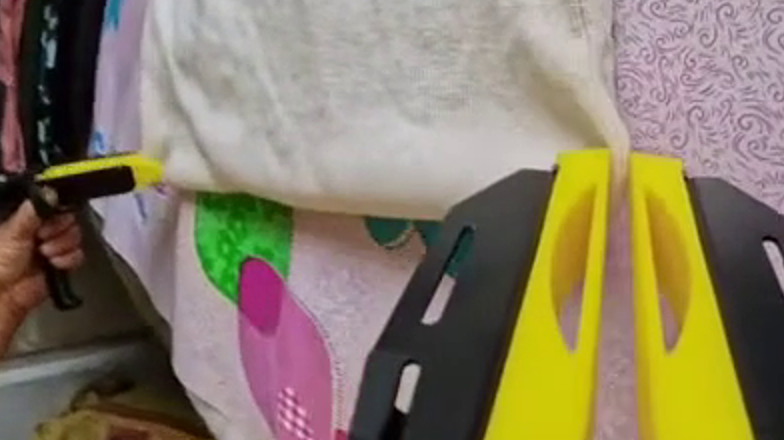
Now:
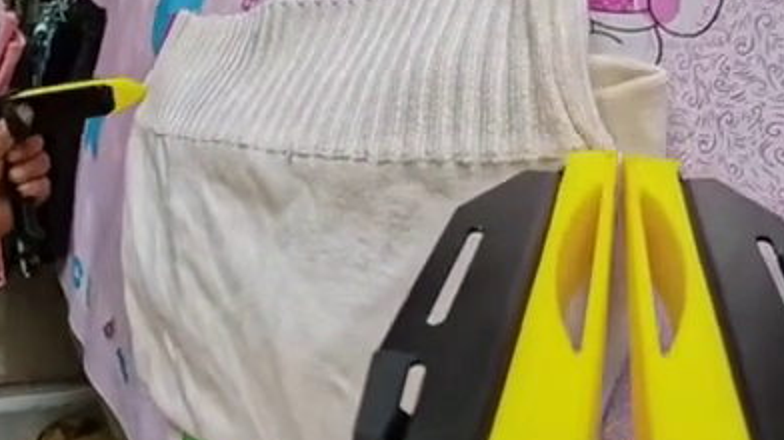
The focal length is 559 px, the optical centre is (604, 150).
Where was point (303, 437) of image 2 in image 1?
[316, 63]
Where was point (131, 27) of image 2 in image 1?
out of view
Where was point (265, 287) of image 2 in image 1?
out of view
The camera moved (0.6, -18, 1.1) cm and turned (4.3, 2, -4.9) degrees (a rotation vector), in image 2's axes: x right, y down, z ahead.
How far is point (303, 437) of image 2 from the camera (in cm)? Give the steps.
Match in image 1: (316, 63)
Lens distortion: too large to triangulate
Estimated depth: about 23.8 cm
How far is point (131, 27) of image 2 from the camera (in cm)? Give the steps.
Match in image 1: out of view, so can't triangulate
Estimated depth: about 51.8 cm
